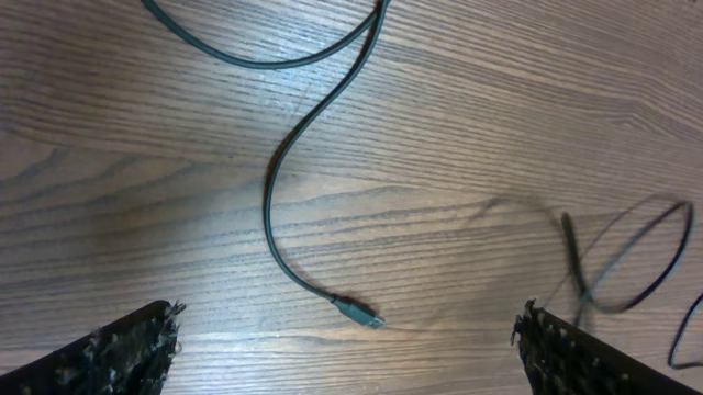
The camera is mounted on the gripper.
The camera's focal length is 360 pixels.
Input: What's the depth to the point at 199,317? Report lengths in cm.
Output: approximately 23.8 centimeters
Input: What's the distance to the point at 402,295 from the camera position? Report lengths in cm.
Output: approximately 29.2 centimeters
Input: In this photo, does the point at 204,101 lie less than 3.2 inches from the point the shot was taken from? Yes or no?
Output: no
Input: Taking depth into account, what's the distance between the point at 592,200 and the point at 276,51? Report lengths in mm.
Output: approximately 313 millimeters
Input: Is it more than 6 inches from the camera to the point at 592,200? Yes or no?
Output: yes
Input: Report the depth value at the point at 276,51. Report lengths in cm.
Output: approximately 20.2 centimeters
